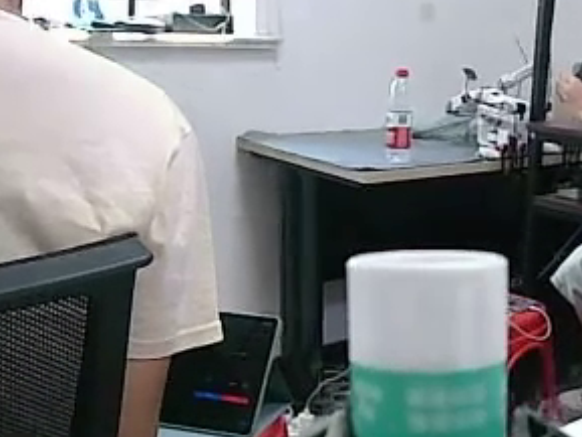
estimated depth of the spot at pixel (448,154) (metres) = 2.05
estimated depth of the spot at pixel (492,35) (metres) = 2.62
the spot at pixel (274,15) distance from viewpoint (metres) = 2.35
